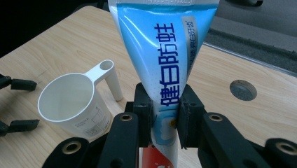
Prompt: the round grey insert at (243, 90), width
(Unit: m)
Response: I'd estimate 0.050m.

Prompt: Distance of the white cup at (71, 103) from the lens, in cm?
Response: About 25.4cm from the camera.

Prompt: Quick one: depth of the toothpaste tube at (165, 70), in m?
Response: Looks like 0.079m.

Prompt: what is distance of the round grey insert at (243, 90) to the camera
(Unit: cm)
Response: The round grey insert at (243, 90) sits about 30.1cm away.

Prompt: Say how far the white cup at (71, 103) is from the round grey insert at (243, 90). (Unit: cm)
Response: approx 32.2cm

